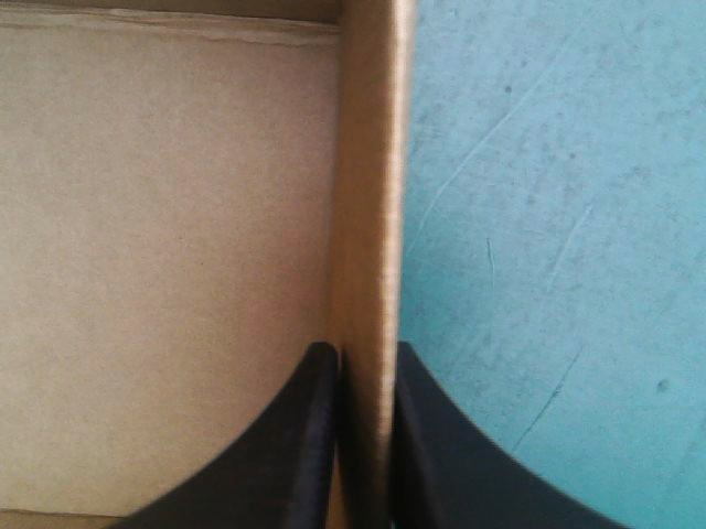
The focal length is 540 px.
<question>Report the depth value at the spot at column 273, row 58.</question>
<answer>185 mm.</answer>
<question>Is the spot at column 132, row 445 located more distant from the camera compared to the spot at column 506, row 470?</question>
<answer>Yes.</answer>
<question>Estimate the distance that separates the tray floor at pixel column 167, row 254 and the spot at column 273, row 58.</question>
<answer>77 mm.</answer>
